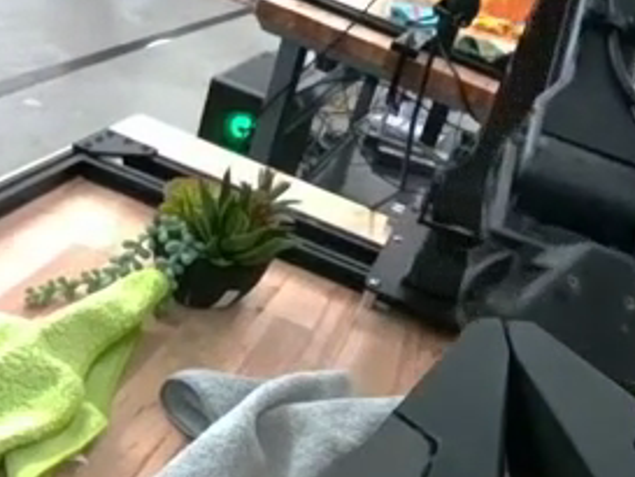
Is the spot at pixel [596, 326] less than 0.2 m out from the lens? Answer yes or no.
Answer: no
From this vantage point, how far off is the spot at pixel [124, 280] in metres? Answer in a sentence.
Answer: Seen from the camera, the spot at pixel [124, 280] lies at a depth of 0.59 m.
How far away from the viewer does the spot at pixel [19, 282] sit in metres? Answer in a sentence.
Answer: The distance between the lens and the spot at pixel [19, 282] is 0.62 m.
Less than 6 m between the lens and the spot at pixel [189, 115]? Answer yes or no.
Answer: yes
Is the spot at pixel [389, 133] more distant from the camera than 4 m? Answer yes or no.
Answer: no
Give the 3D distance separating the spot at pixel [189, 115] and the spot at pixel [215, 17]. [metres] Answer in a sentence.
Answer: The distance of the spot at pixel [189, 115] from the spot at pixel [215, 17] is about 1.50 m.
